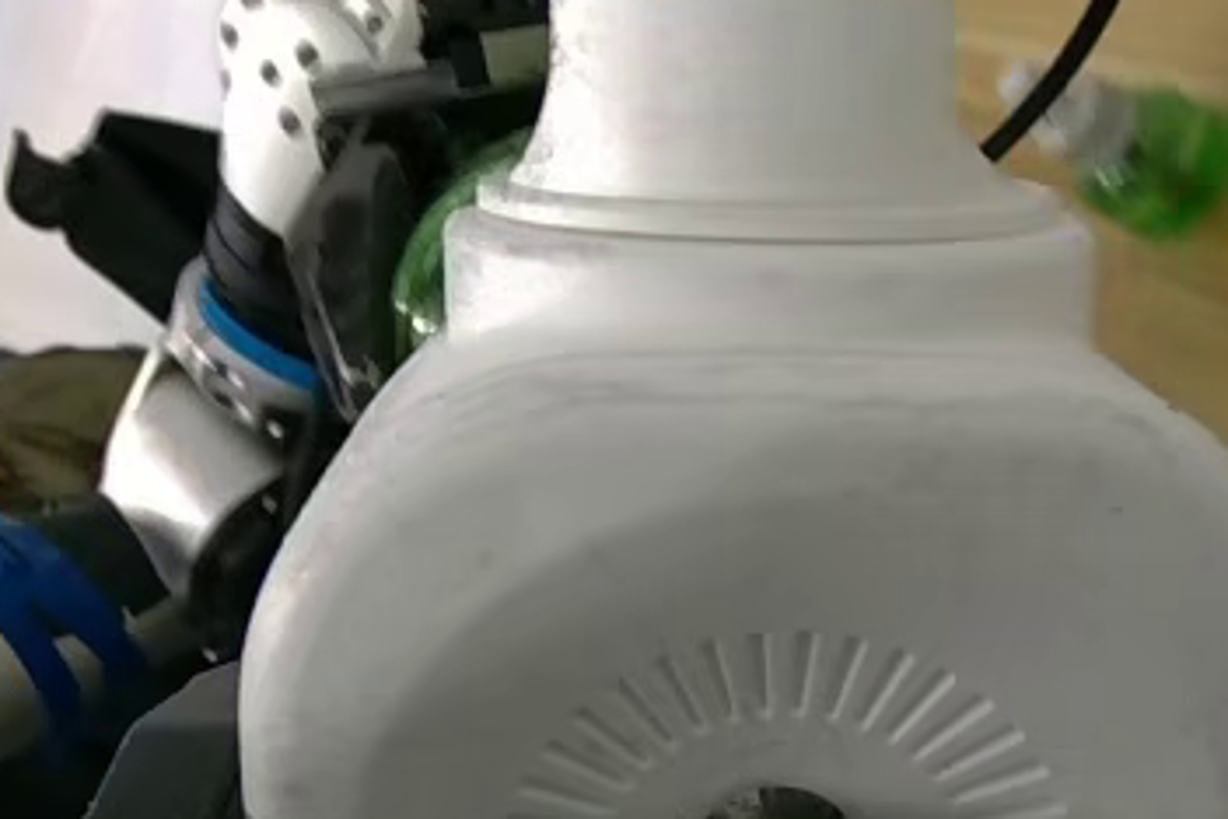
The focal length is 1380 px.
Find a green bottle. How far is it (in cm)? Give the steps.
Location: (1152, 155)
Edges: (1100, 212), (1172, 88)
Size in the image = sqrt((1172 - 1100)**2 + (212 - 88)**2) = 143 px
Actual size ~ 4.9 cm
Distance = focal length * actual size / size in the image = 1380 * 4.9 / 143 = 47.3 cm
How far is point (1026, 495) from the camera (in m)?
0.06
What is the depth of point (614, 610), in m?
0.07
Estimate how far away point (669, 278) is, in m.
0.07
